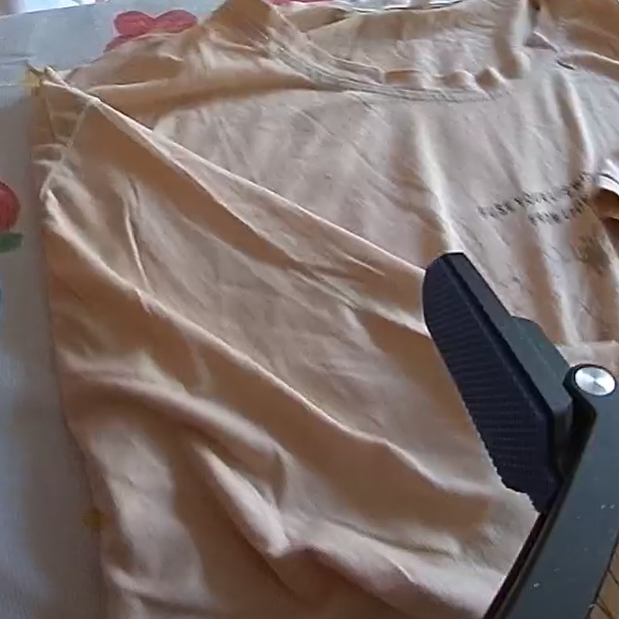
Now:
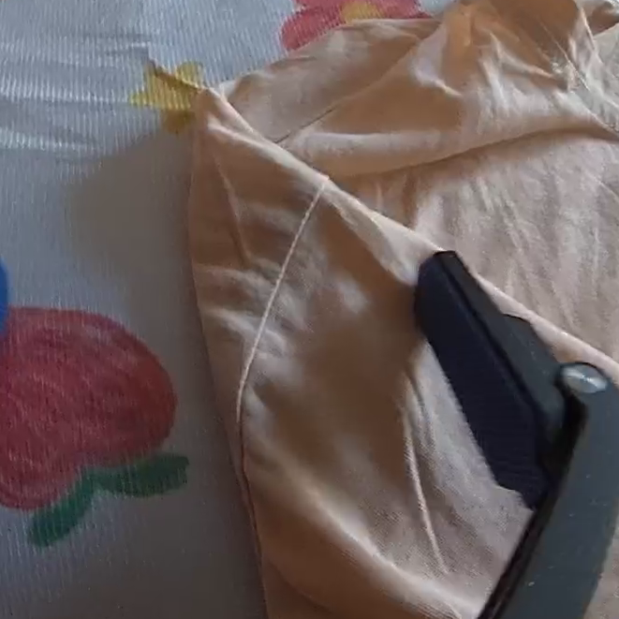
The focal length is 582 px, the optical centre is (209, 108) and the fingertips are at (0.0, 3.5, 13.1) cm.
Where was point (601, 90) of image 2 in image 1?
[310, 59]
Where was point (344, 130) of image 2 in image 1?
[114, 83]
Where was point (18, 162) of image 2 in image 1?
out of view
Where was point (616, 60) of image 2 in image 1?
[337, 43]
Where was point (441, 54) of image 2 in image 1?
[179, 42]
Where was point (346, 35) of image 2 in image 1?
[134, 42]
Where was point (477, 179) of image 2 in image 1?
[201, 107]
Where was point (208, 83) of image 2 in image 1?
[54, 70]
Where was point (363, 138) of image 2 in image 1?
[125, 86]
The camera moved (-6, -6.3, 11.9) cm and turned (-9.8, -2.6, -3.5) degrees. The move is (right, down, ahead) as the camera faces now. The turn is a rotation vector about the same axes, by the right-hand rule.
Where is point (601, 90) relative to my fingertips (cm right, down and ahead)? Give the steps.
Same point in image 1: (310, 59)
Lens distortion: too large to triangulate
Depth by eye ≈ 15.4 cm
Right of the camera ≈ 12.4 cm
Down from the camera ≈ -0.6 cm
From the fingertips = (right, down, depth) - fingertips = (12.4, -0.6, 15.4) - (0.0, 3.5, 13.1) = (12.4, -4.1, 2.3) cm
Between the fingers? no
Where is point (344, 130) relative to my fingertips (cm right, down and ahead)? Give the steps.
Same point in image 1: (114, 83)
Lens distortion: small
With the camera's turn undone = (114, 83) rotated by (9.8, 2.6, 3.5) degrees = (144, -23)
Parallax in x = 144 - 344 = -200 px
Pixels from centre = 144 - 209 = -65 px
Depth = (focal length × move right - pixels from centre × move ahead) / parallax = (582 × (-6) - (-65) × 11.9) / (-200) = (-3492 - (-773.5)) / (-200) = -2718.5 / (-200) = 13.6 cm
Right of the camera = (x - centre x) × depth / focal length = (344 - 209) × 13.6 / 582 = 3.2 cm
Down from the camera = (y - centre y) × depth / focal length = (130 - 108) × 13.6 / 582 = 0.5 cm
From the fingertips = (right, down, depth) - fingertips = (3.2, 0.5, 13.6) - (0.0, 3.5, 13.1) = (3.2, -3.0, 0.5) cm
Between the fingers? no
